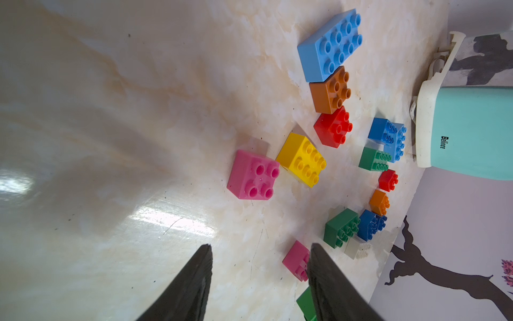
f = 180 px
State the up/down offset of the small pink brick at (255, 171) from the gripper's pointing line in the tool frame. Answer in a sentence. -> The up/down offset of the small pink brick at (255, 171) from the tool axis, in the tool frame, is 0.022 m up.
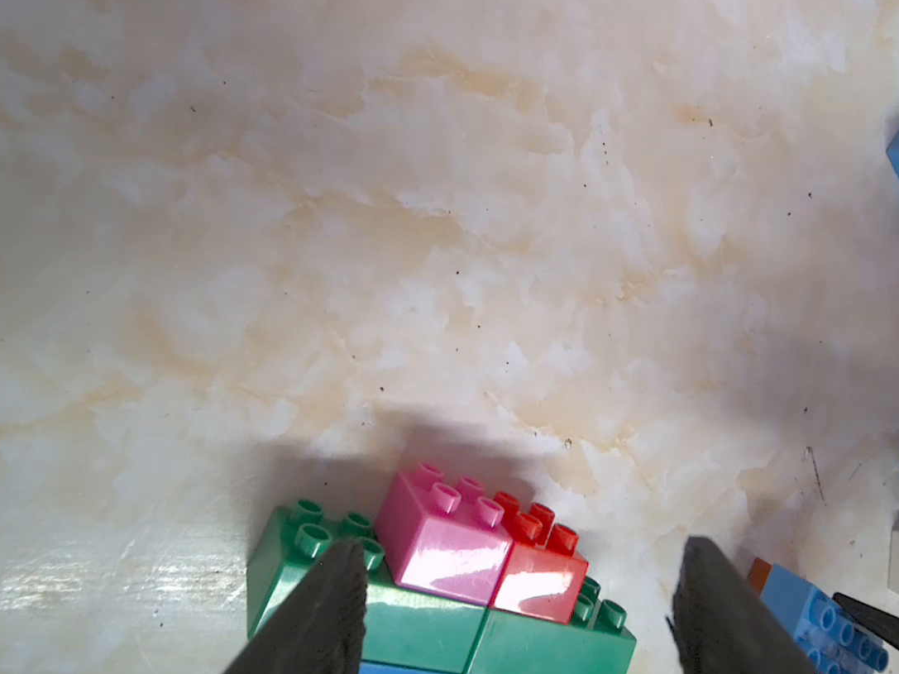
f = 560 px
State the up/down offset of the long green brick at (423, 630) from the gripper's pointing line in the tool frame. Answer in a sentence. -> The up/down offset of the long green brick at (423, 630) from the tool axis, in the tool frame, is 0.068 m down.
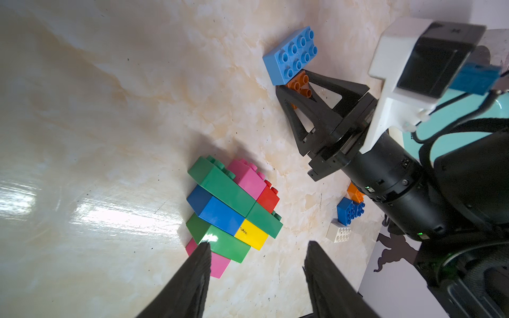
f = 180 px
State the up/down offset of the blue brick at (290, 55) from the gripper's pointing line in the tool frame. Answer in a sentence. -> The up/down offset of the blue brick at (290, 55) from the tool axis, in the tool frame, is 0.089 m up.
